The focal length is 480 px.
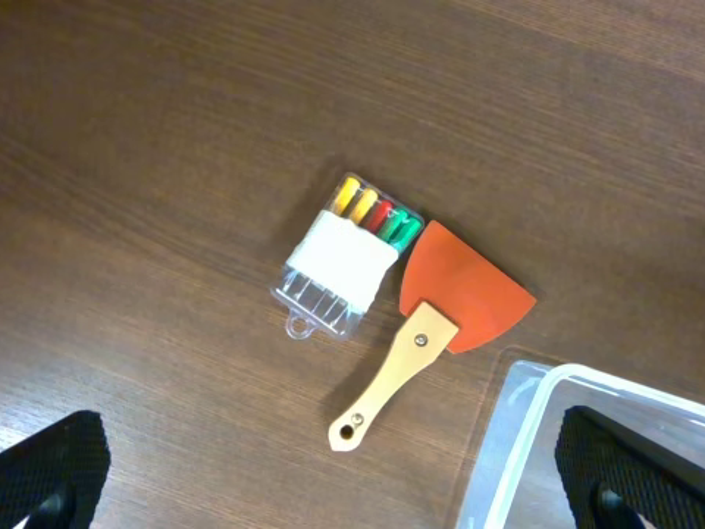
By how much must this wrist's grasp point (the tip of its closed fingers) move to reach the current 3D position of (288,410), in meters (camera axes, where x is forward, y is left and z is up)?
(0.278, 0.046, -0.081)

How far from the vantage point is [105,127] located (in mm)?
391

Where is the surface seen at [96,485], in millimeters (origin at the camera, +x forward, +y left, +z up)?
(90, 50, -43)

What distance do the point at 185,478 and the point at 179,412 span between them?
0.171 ft

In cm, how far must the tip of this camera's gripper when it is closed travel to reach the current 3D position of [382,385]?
27.0

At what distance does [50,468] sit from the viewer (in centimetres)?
7.5

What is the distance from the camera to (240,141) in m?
0.387

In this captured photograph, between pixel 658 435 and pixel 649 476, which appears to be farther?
pixel 658 435

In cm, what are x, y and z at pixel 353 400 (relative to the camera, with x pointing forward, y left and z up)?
(37.2, 0.0, -10.6)

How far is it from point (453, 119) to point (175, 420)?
1.072 ft

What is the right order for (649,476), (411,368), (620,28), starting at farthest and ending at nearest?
(620,28)
(411,368)
(649,476)

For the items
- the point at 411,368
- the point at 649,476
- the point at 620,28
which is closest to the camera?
the point at 649,476

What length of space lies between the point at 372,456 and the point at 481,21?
357mm

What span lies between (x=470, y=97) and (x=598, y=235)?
14.7 centimetres

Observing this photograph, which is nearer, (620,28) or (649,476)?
(649,476)

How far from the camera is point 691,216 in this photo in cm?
37.3

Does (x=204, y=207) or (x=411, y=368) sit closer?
(x=411, y=368)

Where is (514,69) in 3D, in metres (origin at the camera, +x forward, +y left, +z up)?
(0.384, -0.129, 0.155)

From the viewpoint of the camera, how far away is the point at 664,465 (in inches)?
2.73

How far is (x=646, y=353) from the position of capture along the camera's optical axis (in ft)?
1.207

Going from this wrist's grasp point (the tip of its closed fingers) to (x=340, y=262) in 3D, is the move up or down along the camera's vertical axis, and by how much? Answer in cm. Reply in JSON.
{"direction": "up", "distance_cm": 3.6}

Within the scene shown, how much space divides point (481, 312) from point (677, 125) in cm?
21.4

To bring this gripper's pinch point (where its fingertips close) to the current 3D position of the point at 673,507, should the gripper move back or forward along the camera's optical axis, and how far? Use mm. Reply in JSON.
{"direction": "back", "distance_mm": 29}

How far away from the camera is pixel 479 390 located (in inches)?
14.55

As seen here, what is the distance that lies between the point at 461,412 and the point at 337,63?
0.294 m

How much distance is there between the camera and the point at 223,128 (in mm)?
388

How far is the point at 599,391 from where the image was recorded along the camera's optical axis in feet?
1.204
